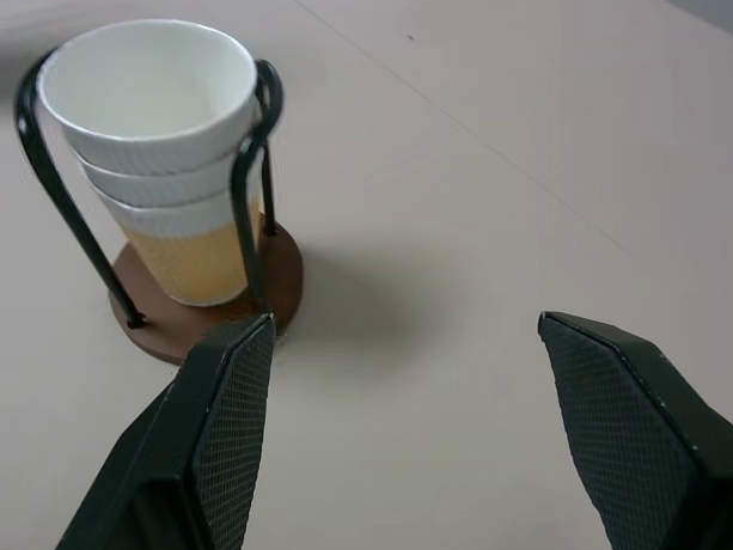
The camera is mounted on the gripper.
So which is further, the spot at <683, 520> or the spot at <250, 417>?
spot at <250, 417>
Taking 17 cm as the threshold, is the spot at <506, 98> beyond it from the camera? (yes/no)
yes
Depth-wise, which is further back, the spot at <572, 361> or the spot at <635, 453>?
spot at <572, 361>
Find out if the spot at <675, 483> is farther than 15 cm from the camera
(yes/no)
no
